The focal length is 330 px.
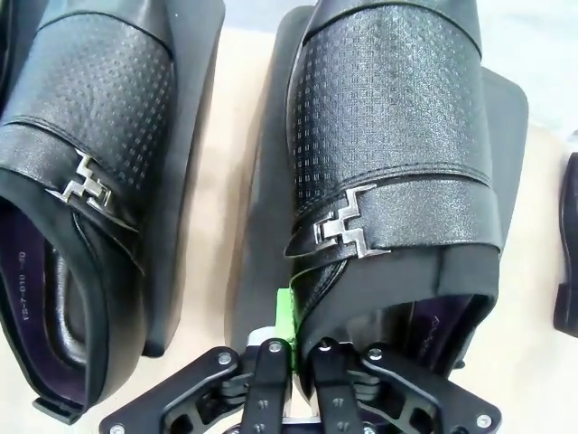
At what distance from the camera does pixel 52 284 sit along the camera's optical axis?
15.4 cm

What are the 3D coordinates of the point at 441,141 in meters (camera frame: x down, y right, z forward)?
(-0.025, 0.049, 0.096)

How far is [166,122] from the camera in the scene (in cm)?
16.2

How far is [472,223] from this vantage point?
0.292 feet

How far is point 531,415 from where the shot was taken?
34.7 centimetres

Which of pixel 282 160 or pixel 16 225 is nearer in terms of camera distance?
pixel 16 225

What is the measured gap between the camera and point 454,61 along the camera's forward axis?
10.1 cm

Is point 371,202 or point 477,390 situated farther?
point 477,390

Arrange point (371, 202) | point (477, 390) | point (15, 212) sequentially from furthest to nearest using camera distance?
1. point (477, 390)
2. point (15, 212)
3. point (371, 202)

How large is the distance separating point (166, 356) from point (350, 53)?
281 mm

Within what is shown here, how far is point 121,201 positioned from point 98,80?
0.06 metres

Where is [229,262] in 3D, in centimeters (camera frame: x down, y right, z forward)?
(3.8, -5.1, 28.1)

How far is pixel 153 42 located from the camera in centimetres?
14.3

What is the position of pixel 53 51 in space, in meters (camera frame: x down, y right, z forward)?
(-0.084, -0.117, 0.117)

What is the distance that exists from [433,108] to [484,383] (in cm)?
39.3

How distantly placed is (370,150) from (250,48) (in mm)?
246

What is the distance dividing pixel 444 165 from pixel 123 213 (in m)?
0.13

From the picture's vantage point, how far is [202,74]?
0.18 meters

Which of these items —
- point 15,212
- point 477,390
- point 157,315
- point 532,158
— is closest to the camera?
point 15,212

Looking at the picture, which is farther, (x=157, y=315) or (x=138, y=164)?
(x=157, y=315)

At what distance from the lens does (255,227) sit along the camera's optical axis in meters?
0.20

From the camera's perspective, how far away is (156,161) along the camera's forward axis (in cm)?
16.0

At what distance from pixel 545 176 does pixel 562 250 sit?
114 mm
